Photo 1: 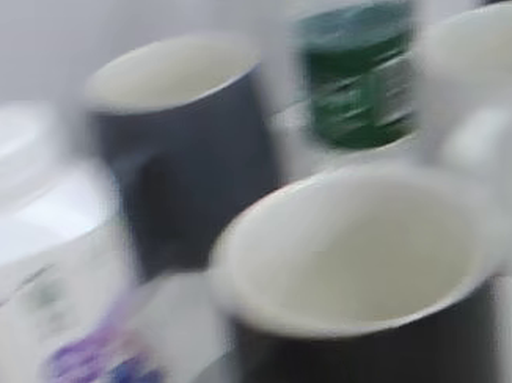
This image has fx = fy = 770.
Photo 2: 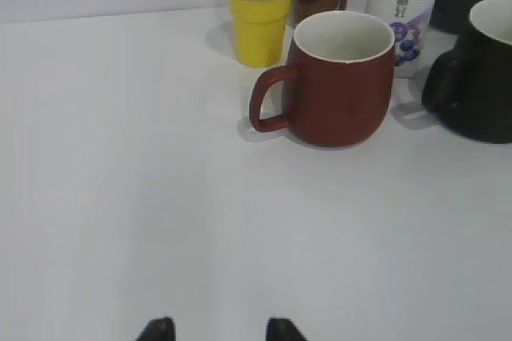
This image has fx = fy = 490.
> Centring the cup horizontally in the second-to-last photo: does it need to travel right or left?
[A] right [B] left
A
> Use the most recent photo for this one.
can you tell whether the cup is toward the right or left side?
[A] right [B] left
A
